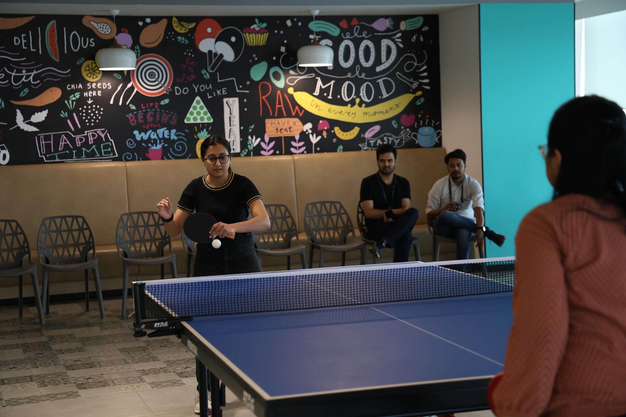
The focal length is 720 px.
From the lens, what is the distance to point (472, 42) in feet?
25.2

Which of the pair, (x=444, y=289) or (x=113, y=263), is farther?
(x=113, y=263)

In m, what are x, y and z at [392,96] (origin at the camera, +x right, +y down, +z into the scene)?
(0.92, -1.29, 8.30)

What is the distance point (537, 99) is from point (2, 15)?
555 centimetres

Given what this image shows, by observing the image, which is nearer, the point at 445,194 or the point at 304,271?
the point at 304,271

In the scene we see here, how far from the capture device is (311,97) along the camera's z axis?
318 inches

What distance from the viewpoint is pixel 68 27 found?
731cm

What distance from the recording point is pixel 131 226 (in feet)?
22.1

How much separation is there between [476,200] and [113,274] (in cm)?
354

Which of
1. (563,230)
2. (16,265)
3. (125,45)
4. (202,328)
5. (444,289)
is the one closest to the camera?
(563,230)

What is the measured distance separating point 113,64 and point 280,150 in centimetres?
200

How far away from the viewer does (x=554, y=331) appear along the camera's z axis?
1384 millimetres

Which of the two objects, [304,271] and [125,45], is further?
[125,45]

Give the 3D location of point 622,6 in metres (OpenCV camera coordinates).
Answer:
(3.18, -2.08, 7.41)

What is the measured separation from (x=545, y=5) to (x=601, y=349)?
6971 millimetres

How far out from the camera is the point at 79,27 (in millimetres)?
7340

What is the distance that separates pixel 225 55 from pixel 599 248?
6732 millimetres

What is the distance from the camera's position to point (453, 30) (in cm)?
803

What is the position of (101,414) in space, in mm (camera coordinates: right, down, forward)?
(-1154, 1126, 3934)

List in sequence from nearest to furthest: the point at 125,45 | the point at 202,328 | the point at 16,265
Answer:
1. the point at 202,328
2. the point at 16,265
3. the point at 125,45

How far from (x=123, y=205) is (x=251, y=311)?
15.7ft

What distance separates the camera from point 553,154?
4.77 ft

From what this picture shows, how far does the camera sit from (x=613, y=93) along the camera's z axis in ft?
25.3
